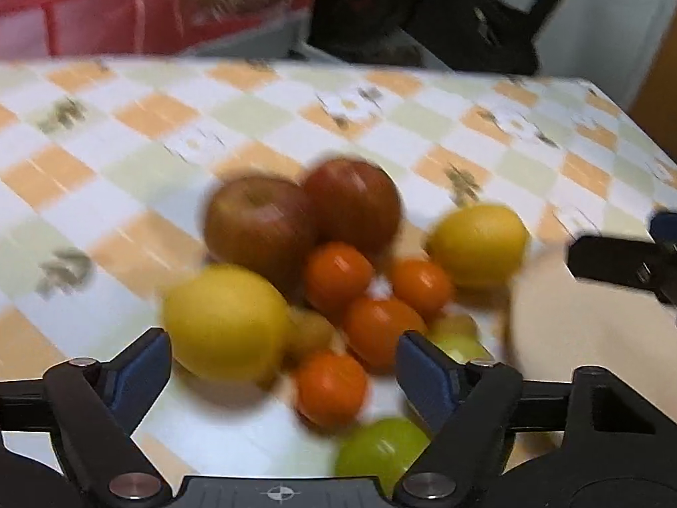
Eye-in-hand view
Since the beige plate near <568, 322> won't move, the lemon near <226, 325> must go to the right in the image to meet it.
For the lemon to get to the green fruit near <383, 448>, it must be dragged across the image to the right.
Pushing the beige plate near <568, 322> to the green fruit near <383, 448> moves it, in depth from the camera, closer
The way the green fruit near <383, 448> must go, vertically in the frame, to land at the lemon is up.
